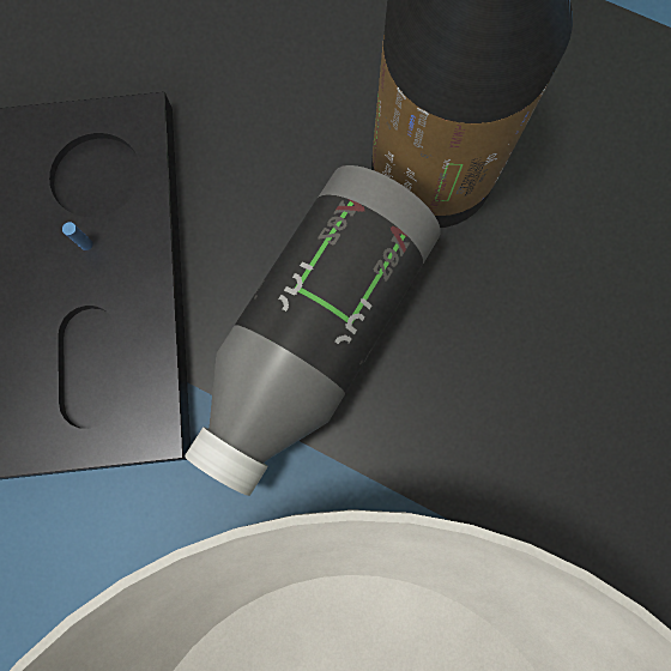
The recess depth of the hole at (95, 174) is 0.005 m.
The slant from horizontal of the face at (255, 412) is 28°.
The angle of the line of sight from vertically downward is 12°.
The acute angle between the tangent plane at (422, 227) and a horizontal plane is 49°.
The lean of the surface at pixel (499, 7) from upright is 28°.
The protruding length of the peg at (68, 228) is 0.018 m.
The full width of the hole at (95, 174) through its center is 0.042 m.
